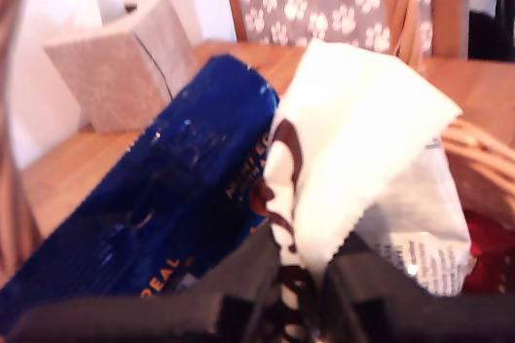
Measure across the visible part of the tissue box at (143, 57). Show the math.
Real size: about 13.9 cm
Opposite edges: (72, 91), (187, 38)
Size in pixels = sqrt((187 - 72)^2 + (91 - 38)^2) = 127 px
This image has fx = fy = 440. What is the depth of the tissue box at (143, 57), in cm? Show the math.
Distance = focal length * real size / size in pixels = 440 * 13.9 / 127 = 48.2 cm
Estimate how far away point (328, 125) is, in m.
0.103
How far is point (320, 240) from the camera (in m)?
0.091
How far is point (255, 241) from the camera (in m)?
0.102
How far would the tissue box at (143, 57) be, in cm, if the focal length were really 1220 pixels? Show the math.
Distance = focal length * real size / size in pixels = 1220 * 13.9 / 127 = 133.5 cm
